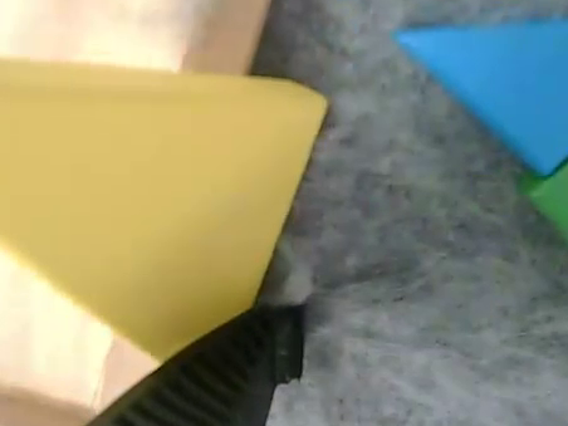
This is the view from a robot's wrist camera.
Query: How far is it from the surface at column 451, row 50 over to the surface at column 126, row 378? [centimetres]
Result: ~9.3 centimetres
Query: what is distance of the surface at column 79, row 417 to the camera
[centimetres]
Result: ~13.1 centimetres
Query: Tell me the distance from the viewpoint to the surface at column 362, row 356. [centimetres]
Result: ~11.9 centimetres
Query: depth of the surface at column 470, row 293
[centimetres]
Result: ~11.1 centimetres
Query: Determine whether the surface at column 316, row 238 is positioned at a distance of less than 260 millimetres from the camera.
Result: Yes
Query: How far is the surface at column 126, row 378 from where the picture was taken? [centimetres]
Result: ~12.5 centimetres
